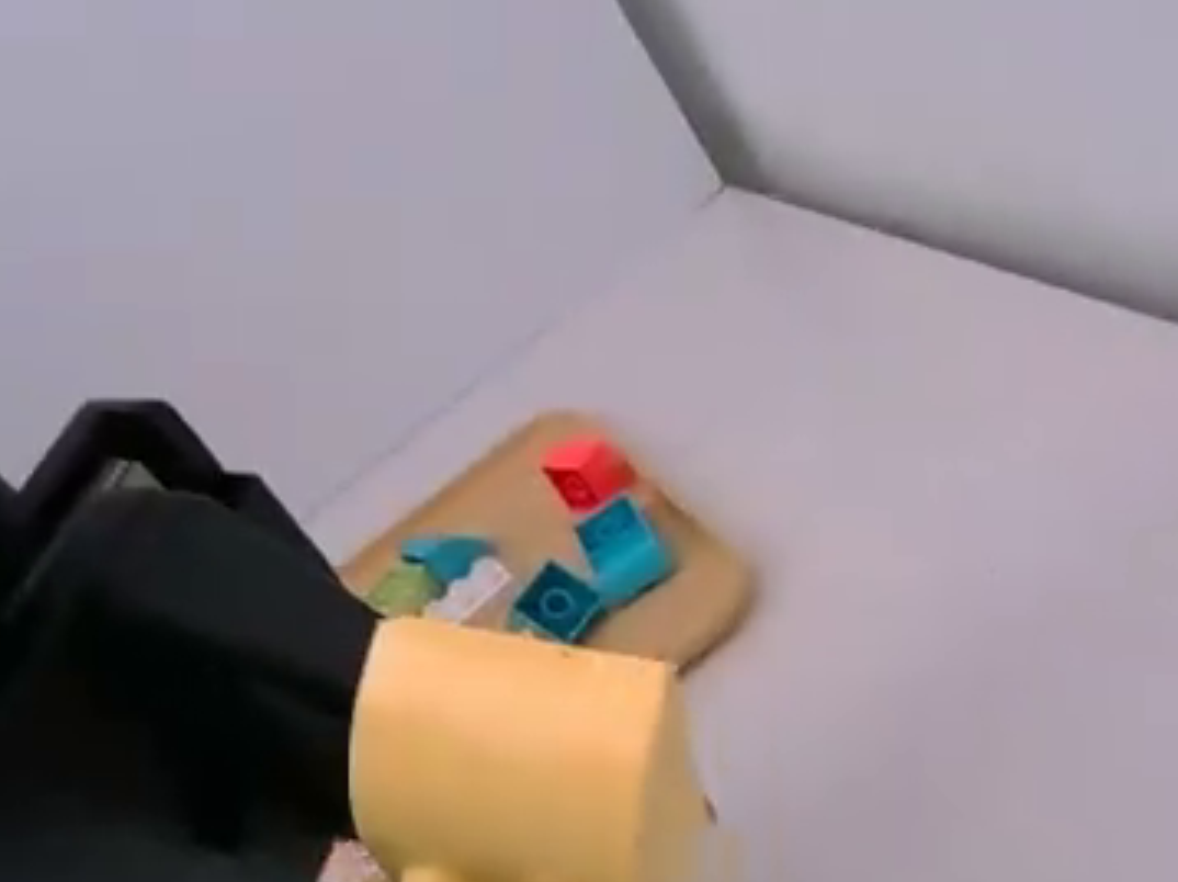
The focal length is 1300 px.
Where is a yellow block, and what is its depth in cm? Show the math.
Position in the image: (528, 801)
Edges: (354, 753), (696, 849)
Size in pixels = √((696 - 354)² + (849 - 753)²) = 355 px
True size ≈ 4.0 cm
Distance from the camera = focal length × true size / size in pixels = 1300 × 4.0 / 355 = 14.6 cm
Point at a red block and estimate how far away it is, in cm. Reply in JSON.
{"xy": [587, 465], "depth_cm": 63.0}
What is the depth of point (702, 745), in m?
0.489
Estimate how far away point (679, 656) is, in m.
0.526
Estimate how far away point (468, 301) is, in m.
0.840
